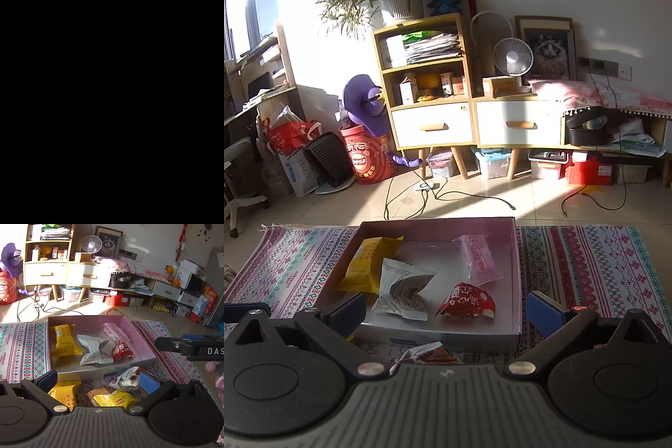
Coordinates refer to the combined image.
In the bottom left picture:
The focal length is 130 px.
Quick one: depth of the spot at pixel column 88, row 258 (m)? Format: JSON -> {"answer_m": 0.97}
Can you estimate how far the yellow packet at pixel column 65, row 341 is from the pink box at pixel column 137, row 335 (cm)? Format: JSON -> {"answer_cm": 21}
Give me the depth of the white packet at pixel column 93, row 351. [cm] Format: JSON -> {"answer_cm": 27}
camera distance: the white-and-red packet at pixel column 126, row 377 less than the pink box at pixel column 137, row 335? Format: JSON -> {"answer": true}
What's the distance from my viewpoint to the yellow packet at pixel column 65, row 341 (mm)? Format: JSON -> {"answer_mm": 277}
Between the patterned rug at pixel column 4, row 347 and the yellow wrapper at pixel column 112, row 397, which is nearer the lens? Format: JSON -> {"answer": "yellow wrapper"}
